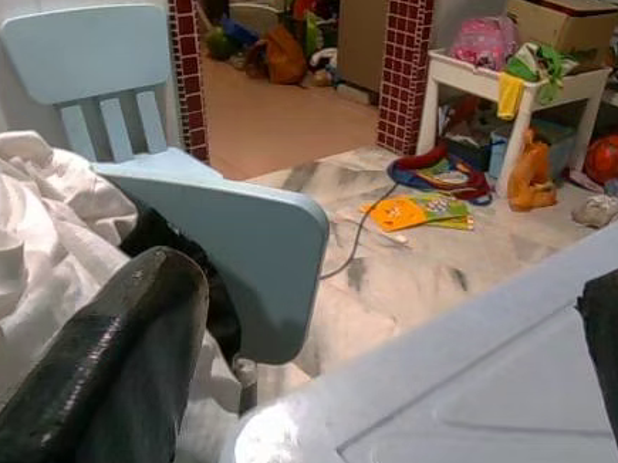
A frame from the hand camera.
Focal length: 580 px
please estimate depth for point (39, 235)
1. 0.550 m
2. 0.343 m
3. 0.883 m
2
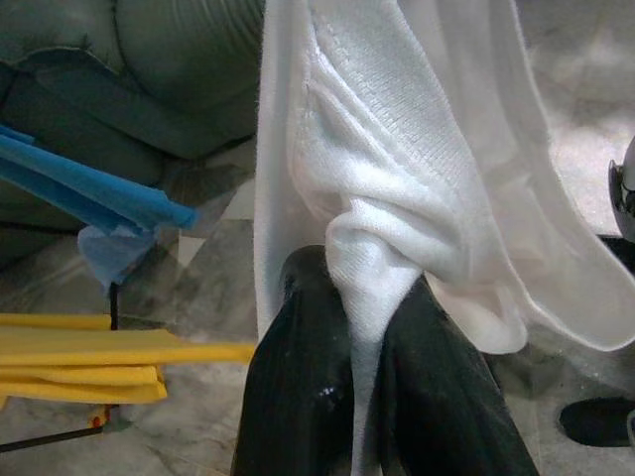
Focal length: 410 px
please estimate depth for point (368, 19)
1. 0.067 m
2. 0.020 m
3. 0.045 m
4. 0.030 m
1
